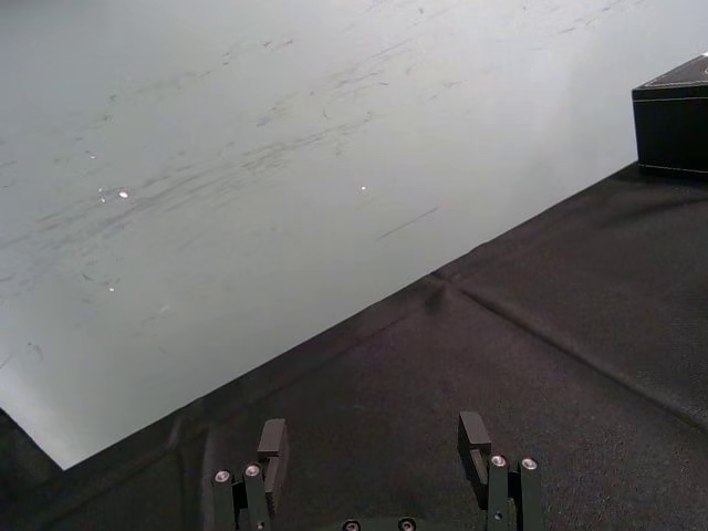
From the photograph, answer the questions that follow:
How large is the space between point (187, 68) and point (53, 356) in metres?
0.352

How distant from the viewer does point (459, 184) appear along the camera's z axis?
1.994 ft

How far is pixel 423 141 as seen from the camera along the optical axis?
0.564 m

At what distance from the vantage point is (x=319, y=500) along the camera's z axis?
0.285 metres

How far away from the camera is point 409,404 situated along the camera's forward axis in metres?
0.335

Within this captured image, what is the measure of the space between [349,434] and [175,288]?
296mm

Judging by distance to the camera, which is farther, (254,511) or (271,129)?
(271,129)

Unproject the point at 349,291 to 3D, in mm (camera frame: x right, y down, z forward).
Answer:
(-12, 35, 603)

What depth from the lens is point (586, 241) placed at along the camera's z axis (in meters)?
0.438

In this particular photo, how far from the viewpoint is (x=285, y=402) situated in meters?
0.392

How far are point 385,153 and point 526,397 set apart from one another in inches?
13.81

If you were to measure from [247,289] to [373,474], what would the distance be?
1.048ft

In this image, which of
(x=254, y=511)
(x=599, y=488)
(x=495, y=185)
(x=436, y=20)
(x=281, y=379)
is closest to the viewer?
(x=254, y=511)

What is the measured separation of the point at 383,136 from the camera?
0.542 metres

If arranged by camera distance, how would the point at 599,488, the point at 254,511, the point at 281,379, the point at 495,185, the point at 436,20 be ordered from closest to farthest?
the point at 254,511
the point at 599,488
the point at 281,379
the point at 436,20
the point at 495,185

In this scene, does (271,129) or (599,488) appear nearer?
(599,488)

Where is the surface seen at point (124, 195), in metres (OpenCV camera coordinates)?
(-0.244, -0.074, 0.457)

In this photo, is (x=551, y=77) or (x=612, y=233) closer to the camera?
(x=612, y=233)

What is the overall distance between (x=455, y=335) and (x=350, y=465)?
0.483 ft

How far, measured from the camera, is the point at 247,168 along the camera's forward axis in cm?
49.5

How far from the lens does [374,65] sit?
50.8 centimetres

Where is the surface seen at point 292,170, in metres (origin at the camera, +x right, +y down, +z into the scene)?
(-0.077, -0.111, 0.516)

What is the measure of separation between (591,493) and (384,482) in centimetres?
11.9
